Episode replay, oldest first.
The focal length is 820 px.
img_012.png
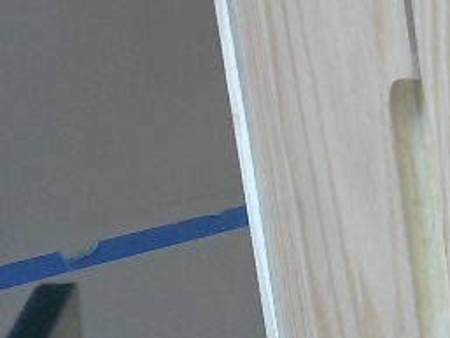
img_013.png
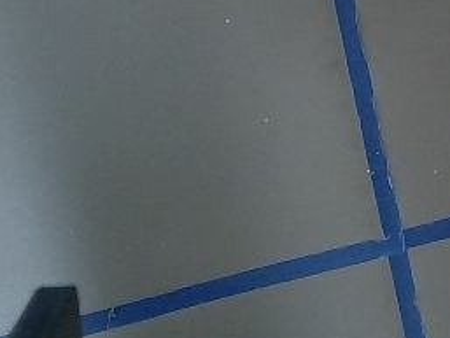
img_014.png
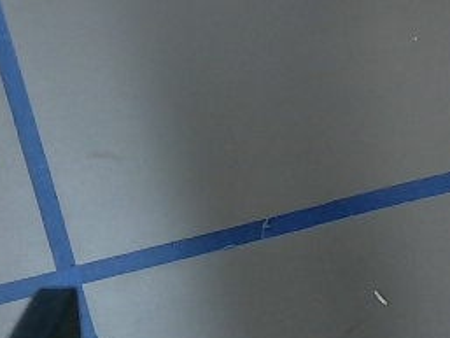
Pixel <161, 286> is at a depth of 40 centimetres.
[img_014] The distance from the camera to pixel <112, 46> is 38 centimetres.
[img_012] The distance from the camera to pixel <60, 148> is 34 centimetres.
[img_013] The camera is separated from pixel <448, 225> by 39 centimetres.
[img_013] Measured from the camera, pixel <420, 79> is 37 centimetres away.
